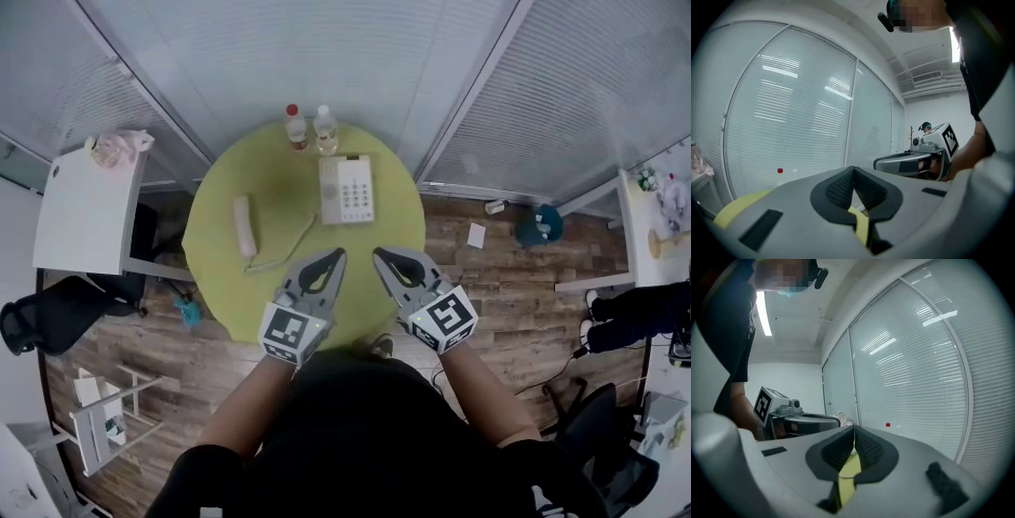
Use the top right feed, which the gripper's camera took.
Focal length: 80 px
The scene depth at the surface at (843, 121) is 32 inches.
The z-distance from the camera to the surface at (881, 178) is 3 inches.
The surface at (833, 91) and the surface at (881, 178) are 33 inches apart.
Going straight from the surface at (843, 121) to the surface at (866, 159) covers 23 inches.
The surface at (906, 80) is at a depth of 81 inches.
